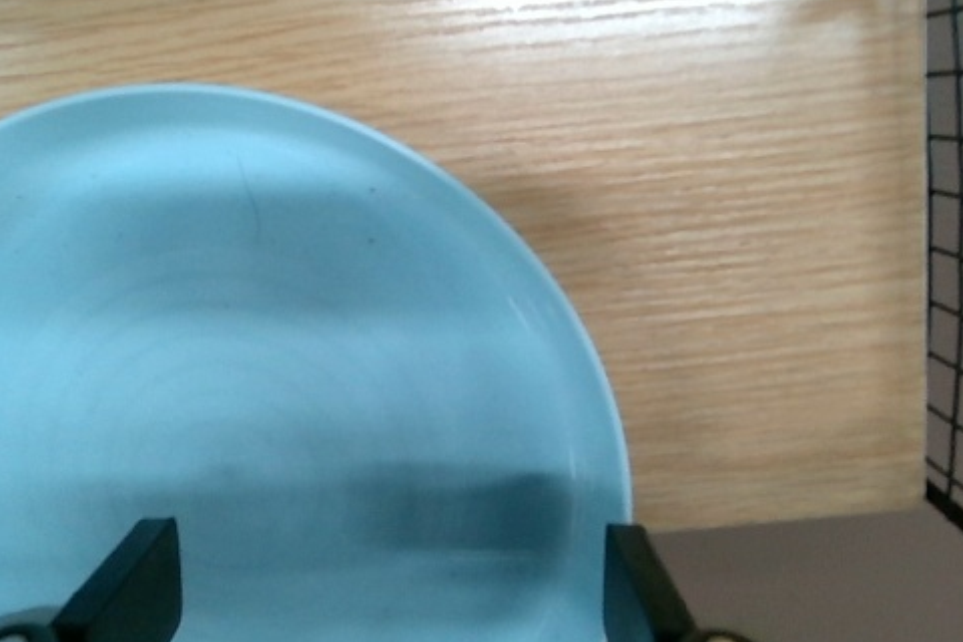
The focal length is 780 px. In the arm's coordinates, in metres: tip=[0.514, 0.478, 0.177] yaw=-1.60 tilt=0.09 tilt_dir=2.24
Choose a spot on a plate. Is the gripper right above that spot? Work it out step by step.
Plate: pixel (203, 426)
Spot straight below the gripper: (408, 509)
Offset right in the picture ≈ -0.048 m
Offset up in the picture ≈ 0.020 m
Picture right, in the arm's axes = (cos(yaw), sin(yaw)) = (cos(-1.60), sin(-1.60)) = (-0.029, -1.000)
Picture up, in the arm's axes = (-sin(yaw), cos(yaw)) = (1.000, -0.029)
Move = offset right · picture right + offset up · picture up = -0.048 · (-0.029, -1.000) + 0.020 · (1.000, -0.029) = (0.021, 0.047) m
Goal = tip + move = (0.514, 0.478) + (0.021, 0.047) = (0.535, 0.525) m
Length of the move = √(0.021² + 0.047²) = 0.051 m
Lined up (within 0.02 m)? 0.051 ≥ 0.02, so no
